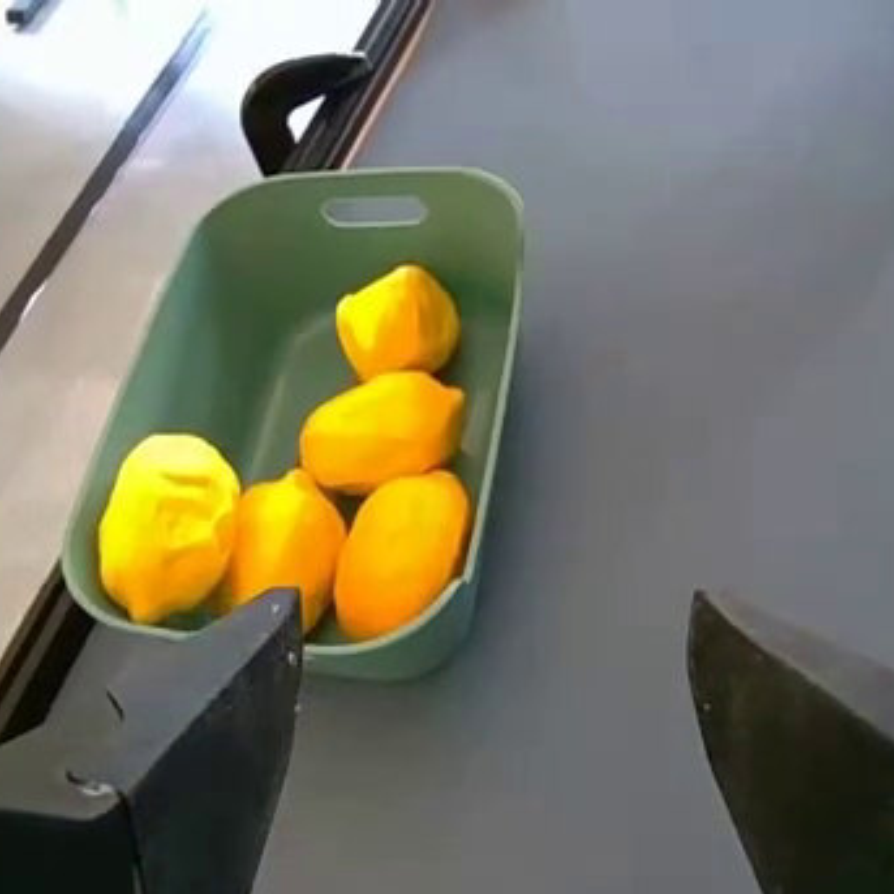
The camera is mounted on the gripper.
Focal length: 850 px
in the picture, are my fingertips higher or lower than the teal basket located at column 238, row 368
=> Lower.
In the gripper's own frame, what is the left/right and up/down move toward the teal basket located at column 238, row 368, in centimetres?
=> Left 10 cm, down 3 cm.
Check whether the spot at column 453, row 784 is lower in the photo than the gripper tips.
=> Yes.
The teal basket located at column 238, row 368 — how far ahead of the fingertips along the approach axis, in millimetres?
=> 289 mm.
